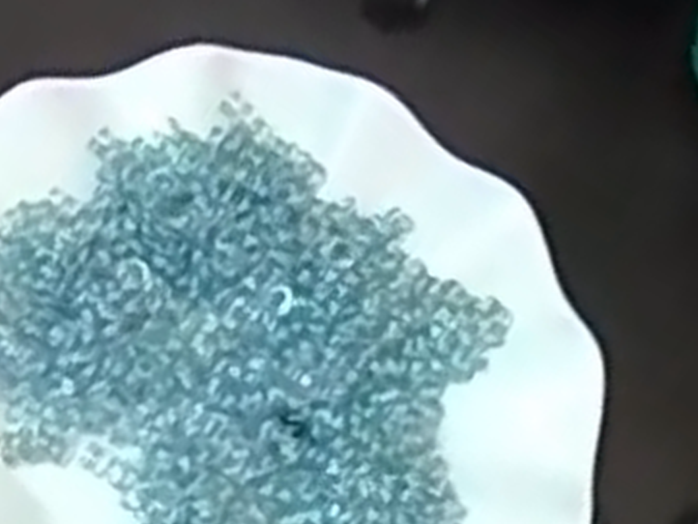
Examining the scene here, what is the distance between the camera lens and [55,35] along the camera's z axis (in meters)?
0.426

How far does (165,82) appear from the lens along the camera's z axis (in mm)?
390

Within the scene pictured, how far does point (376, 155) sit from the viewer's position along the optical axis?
1.293ft

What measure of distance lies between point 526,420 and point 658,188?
0.389 feet

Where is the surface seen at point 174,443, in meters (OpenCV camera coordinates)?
(-0.043, 0.045, 0.352)

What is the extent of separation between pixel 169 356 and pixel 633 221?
16.7 cm

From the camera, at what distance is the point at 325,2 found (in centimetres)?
45.0

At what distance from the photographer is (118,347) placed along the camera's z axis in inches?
14.20

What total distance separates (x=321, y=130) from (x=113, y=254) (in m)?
0.068

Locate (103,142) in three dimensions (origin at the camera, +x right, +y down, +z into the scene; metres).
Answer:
(-0.065, -0.032, 0.380)

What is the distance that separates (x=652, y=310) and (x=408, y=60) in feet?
0.353

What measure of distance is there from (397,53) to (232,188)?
0.099 metres

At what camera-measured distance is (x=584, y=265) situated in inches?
18.17

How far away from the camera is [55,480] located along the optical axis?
0.346 meters

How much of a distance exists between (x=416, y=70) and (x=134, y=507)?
0.180 m

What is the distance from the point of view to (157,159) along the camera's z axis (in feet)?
1.250

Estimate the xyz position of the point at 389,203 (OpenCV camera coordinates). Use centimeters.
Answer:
(1.0, -1.5, 39.1)

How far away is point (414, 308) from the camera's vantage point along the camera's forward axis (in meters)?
0.376
